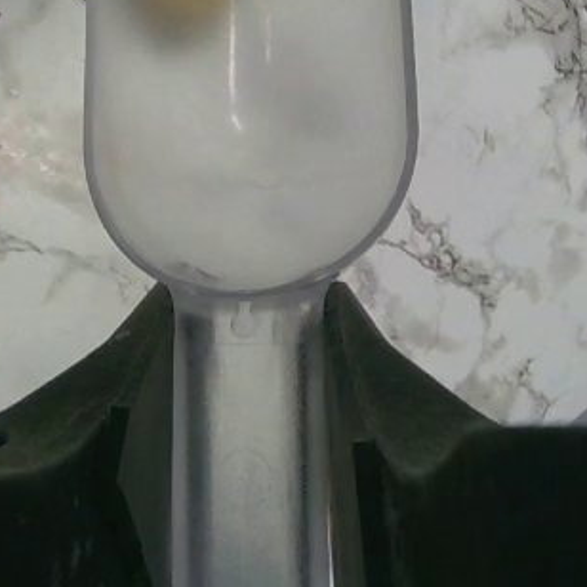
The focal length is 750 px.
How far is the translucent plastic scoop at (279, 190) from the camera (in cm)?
12.5
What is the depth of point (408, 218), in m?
0.370
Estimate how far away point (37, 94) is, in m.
0.274
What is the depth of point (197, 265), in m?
0.122
